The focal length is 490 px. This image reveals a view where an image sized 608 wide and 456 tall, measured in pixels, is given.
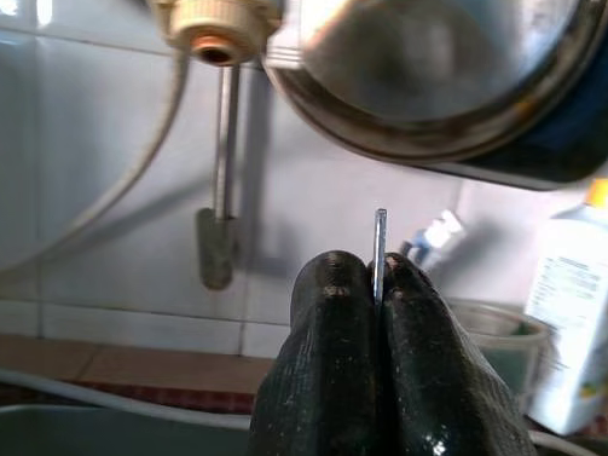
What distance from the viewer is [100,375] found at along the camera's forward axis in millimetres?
425

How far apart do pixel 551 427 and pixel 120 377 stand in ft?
1.256

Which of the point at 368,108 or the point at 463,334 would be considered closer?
the point at 463,334

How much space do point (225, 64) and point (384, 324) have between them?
0.644ft

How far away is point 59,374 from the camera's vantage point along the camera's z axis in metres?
0.418

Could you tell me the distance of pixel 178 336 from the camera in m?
0.474

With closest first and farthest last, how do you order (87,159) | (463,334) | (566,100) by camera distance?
(463,334) < (566,100) < (87,159)

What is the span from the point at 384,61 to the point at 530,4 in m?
0.103

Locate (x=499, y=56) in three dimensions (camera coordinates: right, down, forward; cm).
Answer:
(13.7, -12.0, 33.4)

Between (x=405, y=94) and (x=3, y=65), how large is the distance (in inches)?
12.57

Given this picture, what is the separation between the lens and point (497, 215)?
46.1cm

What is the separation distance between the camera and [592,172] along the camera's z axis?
0.416 metres

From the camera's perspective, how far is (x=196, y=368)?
17.81 inches

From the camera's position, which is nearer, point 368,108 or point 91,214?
point 368,108

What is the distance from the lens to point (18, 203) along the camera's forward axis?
430 mm

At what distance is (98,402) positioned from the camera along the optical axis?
39.4 centimetres

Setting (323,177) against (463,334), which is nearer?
(463,334)

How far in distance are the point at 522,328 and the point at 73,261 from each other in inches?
16.09

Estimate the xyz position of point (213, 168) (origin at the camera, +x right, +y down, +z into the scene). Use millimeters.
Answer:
(-78, -52, 430)

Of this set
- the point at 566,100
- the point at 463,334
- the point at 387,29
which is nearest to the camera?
the point at 463,334

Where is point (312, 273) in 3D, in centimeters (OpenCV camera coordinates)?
(0.2, 0.9, 9.1)

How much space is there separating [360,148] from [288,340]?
0.344m

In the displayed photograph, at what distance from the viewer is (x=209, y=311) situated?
0.471 metres
